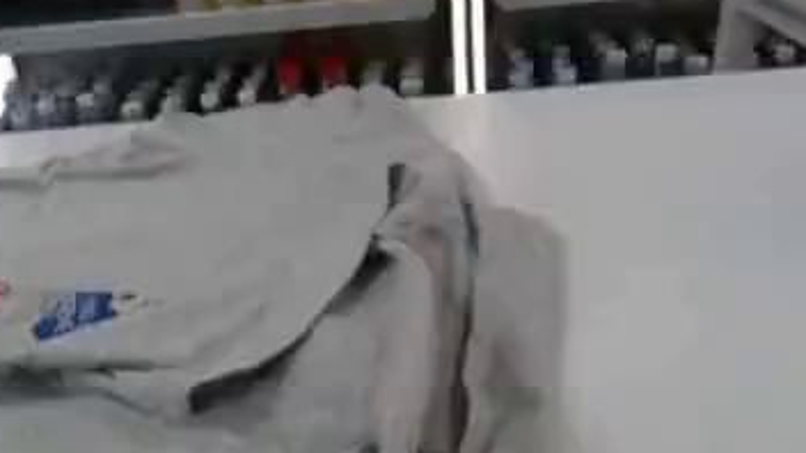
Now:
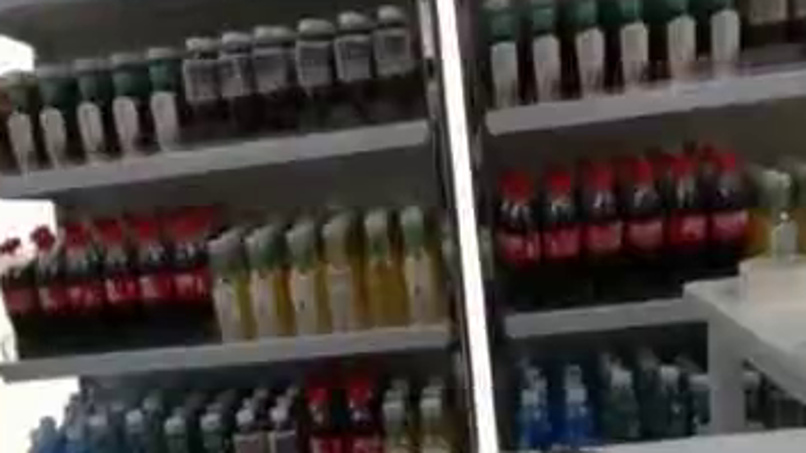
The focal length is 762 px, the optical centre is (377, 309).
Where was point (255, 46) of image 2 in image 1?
out of view
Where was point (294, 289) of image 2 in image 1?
out of view
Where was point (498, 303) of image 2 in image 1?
out of view
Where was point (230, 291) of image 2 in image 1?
out of view
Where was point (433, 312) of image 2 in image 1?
out of view
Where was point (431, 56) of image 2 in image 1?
out of view
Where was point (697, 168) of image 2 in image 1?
out of view
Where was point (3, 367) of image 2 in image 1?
out of view
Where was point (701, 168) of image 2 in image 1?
out of view
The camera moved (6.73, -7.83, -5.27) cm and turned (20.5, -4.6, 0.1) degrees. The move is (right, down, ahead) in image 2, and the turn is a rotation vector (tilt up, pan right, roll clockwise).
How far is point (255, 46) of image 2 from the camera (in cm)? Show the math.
Match in image 1: out of view, so can't triangulate
Depth by eye ≈ 136.9 cm
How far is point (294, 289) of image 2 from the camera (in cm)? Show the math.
Match in image 1: out of view, so can't triangulate
Depth by eye ≈ 139.2 cm
